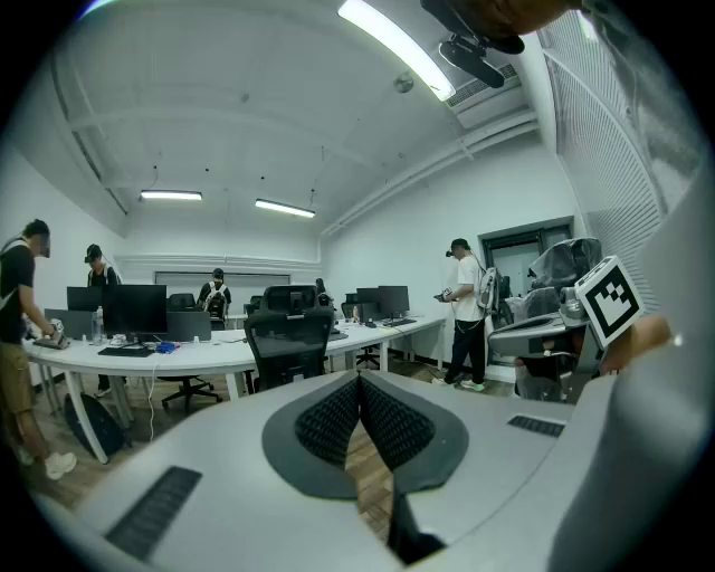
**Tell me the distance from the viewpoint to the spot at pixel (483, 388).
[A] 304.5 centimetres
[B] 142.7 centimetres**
[B] 142.7 centimetres

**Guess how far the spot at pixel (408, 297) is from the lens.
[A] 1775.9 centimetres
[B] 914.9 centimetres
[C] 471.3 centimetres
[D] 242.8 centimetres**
[D] 242.8 centimetres

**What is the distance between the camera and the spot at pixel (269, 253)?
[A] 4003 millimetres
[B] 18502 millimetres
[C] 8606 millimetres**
[A] 4003 millimetres

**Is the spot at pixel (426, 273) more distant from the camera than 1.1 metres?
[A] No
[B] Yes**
[B] Yes

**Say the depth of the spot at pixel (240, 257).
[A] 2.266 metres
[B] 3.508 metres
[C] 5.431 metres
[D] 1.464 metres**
[B] 3.508 metres

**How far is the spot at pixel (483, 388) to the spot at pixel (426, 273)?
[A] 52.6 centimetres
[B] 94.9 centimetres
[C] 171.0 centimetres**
[C] 171.0 centimetres

